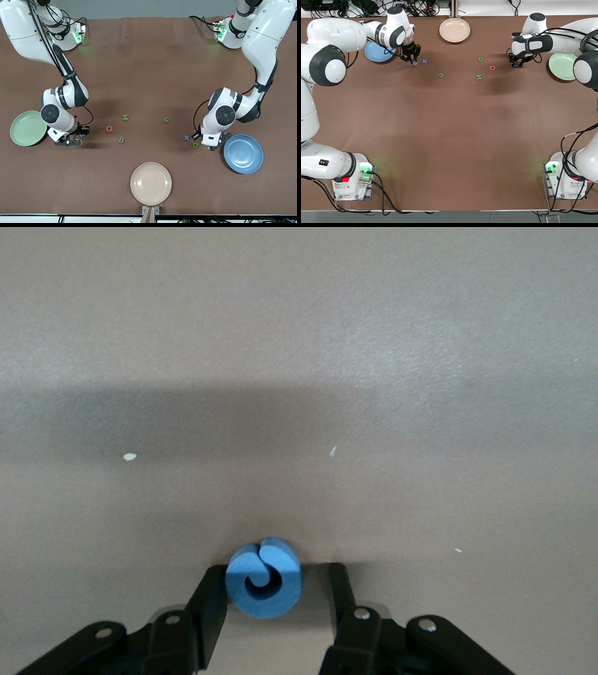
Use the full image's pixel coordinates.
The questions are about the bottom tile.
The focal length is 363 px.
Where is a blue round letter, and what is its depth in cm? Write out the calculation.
Location: (263, 577)
Edges: (227, 592), (301, 567)
Apparent size = √((301 − 227)² + (592 − 567)²) = 78 px
Actual size ≈ 3.1 cm
Depth = focal length × actual size / apparent size = 363 × 3.1 / 78 = 14.4 cm
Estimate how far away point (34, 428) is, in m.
0.143
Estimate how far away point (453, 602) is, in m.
0.157
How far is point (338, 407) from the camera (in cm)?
14.3
